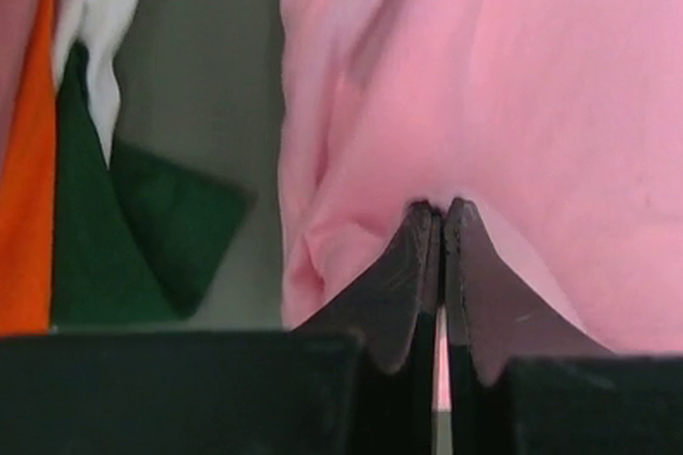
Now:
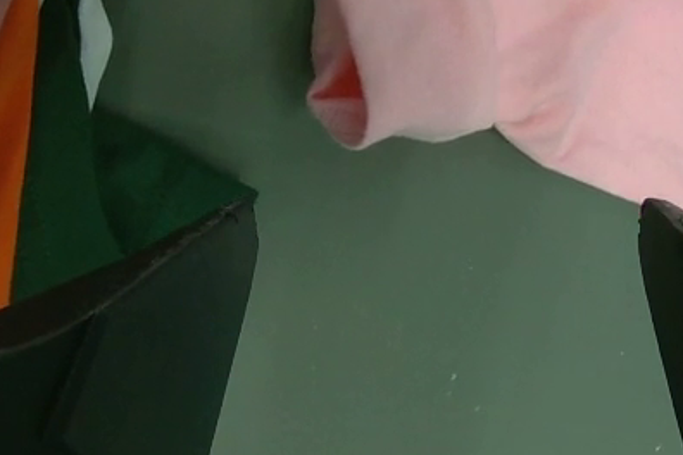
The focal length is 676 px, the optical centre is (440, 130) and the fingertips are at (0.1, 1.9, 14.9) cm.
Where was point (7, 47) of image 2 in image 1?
[29, 111]
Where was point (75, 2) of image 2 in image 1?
[82, 73]
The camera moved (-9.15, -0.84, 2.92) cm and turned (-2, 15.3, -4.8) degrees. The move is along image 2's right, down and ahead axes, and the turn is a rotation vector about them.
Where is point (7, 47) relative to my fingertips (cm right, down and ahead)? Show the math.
Match in image 1: (29, 111)
Lens distortion: small
Corrected for the turn = (29, 111) rotated by (2, -15.3, 4.8) degrees = (-271, 28)
Disparity in x = -271 - 7 = -278 px
Pixels from centre = -271 - 440 = -711 px
Depth = (focal length × move right - pixels from centre × move ahead) / disparity = (676 × (-9.15) - (-711) × 2.92) / (-278) = (-6185.4 - (-2076.12)) / (-278) = -4109.28 / (-278) = 14.8 cm
Right of the camera = (x - centre x) × depth / focal length = (7 - 440) × 14.8 / 676 = -9.5 cm
Down from the camera = (y - centre y) × depth / focal length = (47 - 130) × 14.8 / 676 = -1.8 cm
From the fingertips = (right, down, depth) - fingertips = (-9.5, -1.8, 14.8) - (0.1, 1.9, 14.9) = (-9.6, -3.7, -0.1) cm
Between the fingers? no
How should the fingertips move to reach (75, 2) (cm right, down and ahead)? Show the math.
Match in image 1: (82, 73)
Lens distortion: small
Corrected for the turn = (82, 73) rotated by (2, -15.3, 4.8) degrees = (-188, -11)
Disparity in x = -188 - 75 = -263 px
Pixels from centre = -188 - 440 = -628 px
Depth = (focal length × move right - pixels from centre × move ahead) / disparity = (676 × (-9.15) - (-628) × 2.92) / (-263) = (-6185.4 - (-1833.76)) / (-263) = -4351.64 / (-263) = 16.5 cm
Right of the camera = (x - centre x) × depth / focal length = (75 - 440) × 16.5 / 676 = -8.9 cm
Down from the camera = (y - centre y) × depth / focal length = (2 - 130) × 16.5 / 676 = -3.1 cm
From the fingertips = (right, down, depth) - fingertips = (-8.9, -3.1, 16.5) - (0.1, 1.9, 14.9) = (-9.0, -5.0, 1.6) cm
Between the fingers? no
